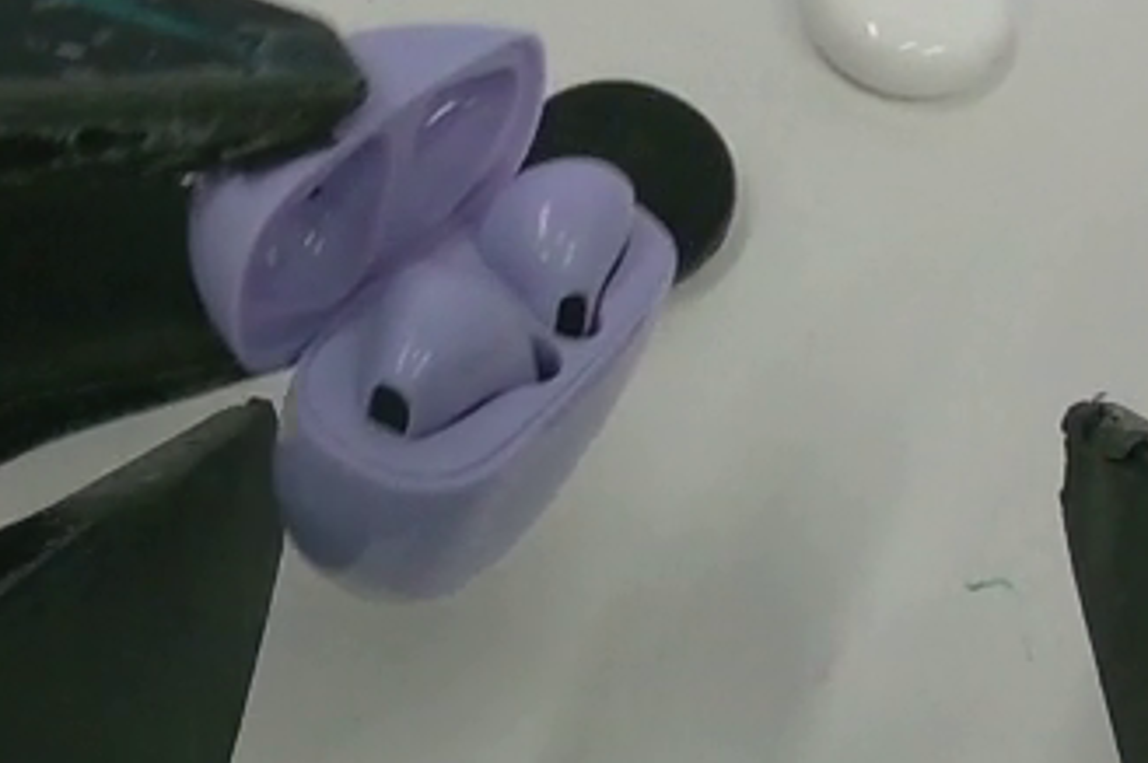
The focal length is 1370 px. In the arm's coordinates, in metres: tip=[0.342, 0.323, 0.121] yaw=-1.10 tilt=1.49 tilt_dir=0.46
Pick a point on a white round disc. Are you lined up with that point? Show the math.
White round disc: at (904, 5)
Going straight down, the gripper lands at: (602, 717)
Gap right in the picture ≈ 0.064 m
Gap up in the picture ≈ 0.161 m
Picture right, in the arm's axes = (cos(yaw), sin(yaw)) = (cos(-1.10), sin(-1.10)) = (0.454, -0.891)
Picture up, in the arm's axes = (-sin(yaw), cos(yaw)) = (0.891, 0.454)
Move = gap right × picture right + gap up × picture up = 0.064 × (0.454, -0.891) + 0.161 × (0.891, 0.454) = (0.173, 0.016) m
Target = tip + move = (0.342, 0.323) + (0.173, 0.016) = (0.515, 0.339) m
Distance to move = √(0.173² + 0.016²) = 0.174 m
Lined up (within 0.02 m)? 0.174 ≥ 0.02, so no
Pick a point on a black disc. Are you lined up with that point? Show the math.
Black disc: at (631, 127)
Going straight down, the gripper lands at: (602, 717)
Gap right in the picture ≈ 0.001 m
Gap up in the picture ≈ 0.116 m
Picture right, in the arm's axes = (cos(yaw), sin(yaw)) = (cos(-1.10), sin(-1.10)) = (0.454, -0.891)
Picture up, in the arm's axes = (-sin(yaw), cos(yaw)) = (0.891, 0.454)
Move = gap right × picture right + gap up × picture up = 0.001 × (0.454, -0.891) + 0.116 × (0.891, 0.454) = (0.104, 0.052) m
Target = tip + move = (0.342, 0.323) + (0.104, 0.052) = (0.446, 0.375) m
Distance to move = √(0.104² + 0.052²) = 0.116 m
Lined up (within 0.02 m)? 0.116 ≥ 0.02, so no
